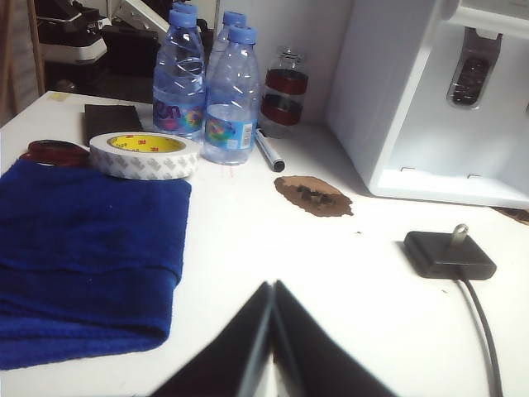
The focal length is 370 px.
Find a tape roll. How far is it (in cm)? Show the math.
Position in the image: (147, 156)
Edge pixels: (90, 156), (197, 156)
Size in pixels = 197 - 90 = 107 px
Real size ≈ 11.0 cm
Distance from the camera = focal length × real size / size in pixels = 370 × 11.0 / 107 = 38.0 cm
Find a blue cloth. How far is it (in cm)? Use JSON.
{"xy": [92, 240], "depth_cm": 28.6}
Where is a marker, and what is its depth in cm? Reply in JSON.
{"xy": [276, 163], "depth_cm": 50.1}
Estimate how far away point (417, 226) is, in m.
0.440
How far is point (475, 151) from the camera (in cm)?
49.9
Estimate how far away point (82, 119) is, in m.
0.517
